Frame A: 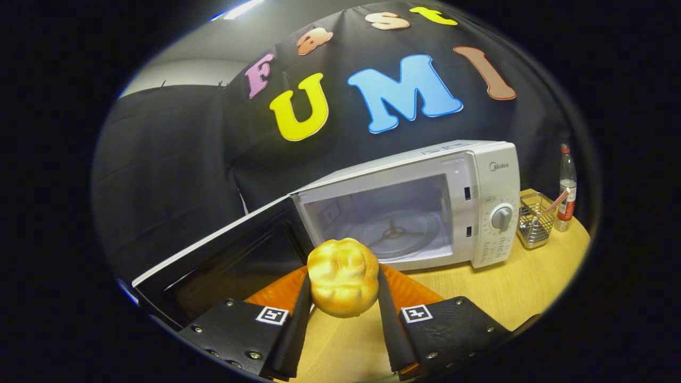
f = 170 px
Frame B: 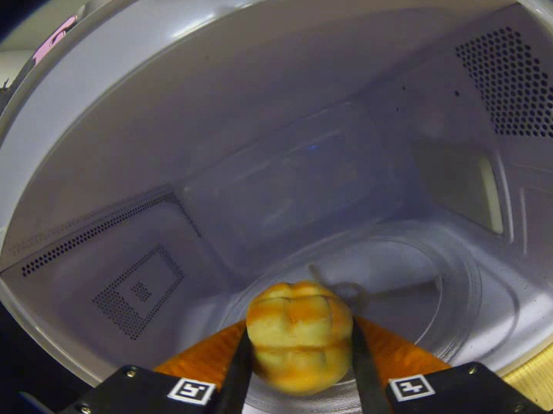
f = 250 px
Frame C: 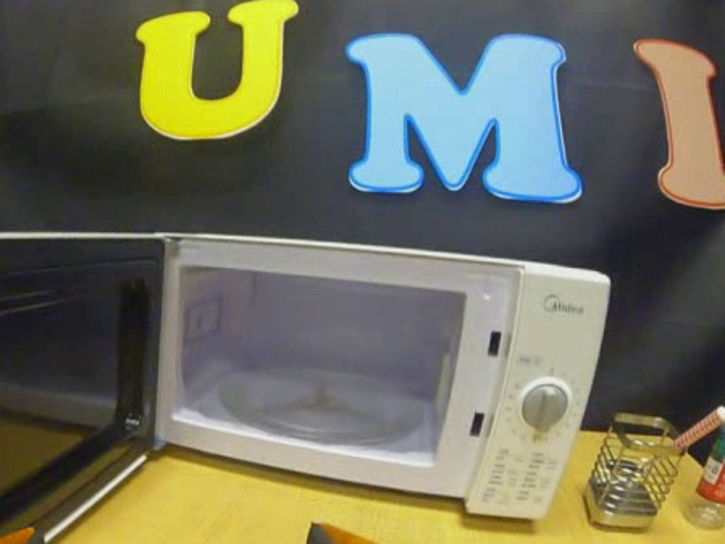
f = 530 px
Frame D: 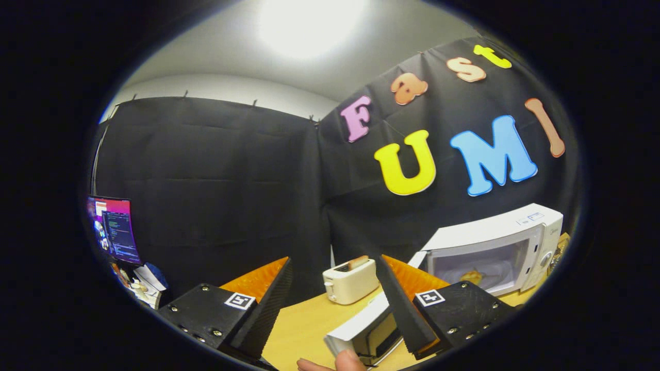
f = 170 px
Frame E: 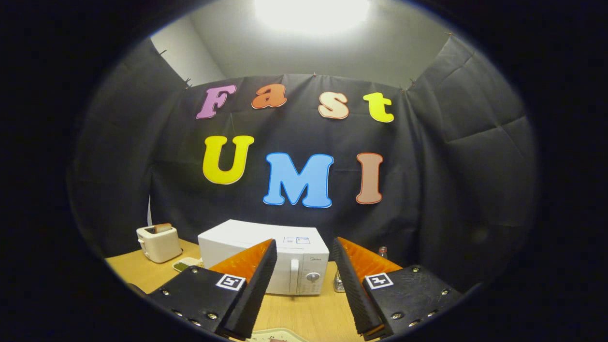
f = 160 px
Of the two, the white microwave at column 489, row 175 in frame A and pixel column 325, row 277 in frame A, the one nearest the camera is pixel column 325, row 277 in frame A.
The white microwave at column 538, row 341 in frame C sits 385 mm from the camera.
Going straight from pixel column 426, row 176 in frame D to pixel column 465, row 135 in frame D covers 282 mm.
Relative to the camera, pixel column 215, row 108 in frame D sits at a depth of 779 mm.
